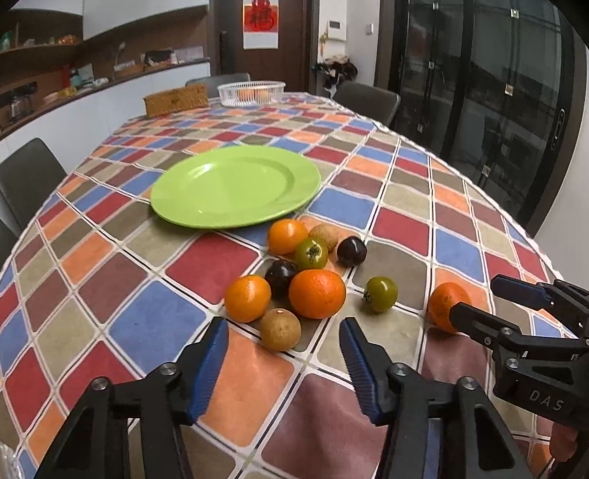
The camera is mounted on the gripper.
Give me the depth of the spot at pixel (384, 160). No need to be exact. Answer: ~17 in.
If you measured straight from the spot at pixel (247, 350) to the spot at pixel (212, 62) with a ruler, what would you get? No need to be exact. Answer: ~89 in.
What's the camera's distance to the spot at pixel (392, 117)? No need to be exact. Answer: ~25 in.
